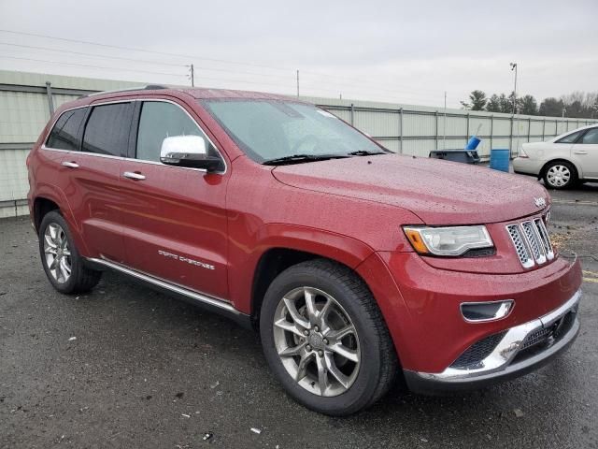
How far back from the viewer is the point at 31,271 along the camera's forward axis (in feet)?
18.1

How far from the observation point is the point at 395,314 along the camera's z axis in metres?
2.20

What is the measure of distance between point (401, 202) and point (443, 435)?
1215 millimetres

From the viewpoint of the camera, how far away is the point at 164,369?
3.15 metres

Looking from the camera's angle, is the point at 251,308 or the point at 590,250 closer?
the point at 251,308

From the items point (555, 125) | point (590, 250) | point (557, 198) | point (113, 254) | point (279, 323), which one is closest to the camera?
point (279, 323)

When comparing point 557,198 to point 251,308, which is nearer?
point 251,308

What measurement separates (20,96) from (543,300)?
33.2 feet

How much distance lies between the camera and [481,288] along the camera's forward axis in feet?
6.90

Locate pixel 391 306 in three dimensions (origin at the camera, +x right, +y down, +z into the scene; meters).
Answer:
(0.43, 0.38, 2.20)

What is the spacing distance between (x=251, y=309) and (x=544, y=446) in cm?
167

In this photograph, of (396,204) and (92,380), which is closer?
(396,204)

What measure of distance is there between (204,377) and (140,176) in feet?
4.79

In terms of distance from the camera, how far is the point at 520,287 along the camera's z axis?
217 centimetres

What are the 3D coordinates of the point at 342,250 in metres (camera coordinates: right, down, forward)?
(0.21, 0.12, 2.32)

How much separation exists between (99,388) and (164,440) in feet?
2.41

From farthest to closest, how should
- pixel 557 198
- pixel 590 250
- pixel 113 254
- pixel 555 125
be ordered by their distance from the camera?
pixel 555 125 > pixel 557 198 > pixel 590 250 > pixel 113 254

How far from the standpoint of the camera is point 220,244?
9.59ft

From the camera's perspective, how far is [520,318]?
218 centimetres

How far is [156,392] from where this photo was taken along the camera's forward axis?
287 cm

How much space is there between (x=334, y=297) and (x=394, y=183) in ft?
2.20

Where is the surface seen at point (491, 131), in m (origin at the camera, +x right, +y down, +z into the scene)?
(10.92, -5.26, 27.17)

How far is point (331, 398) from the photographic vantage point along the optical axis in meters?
2.55
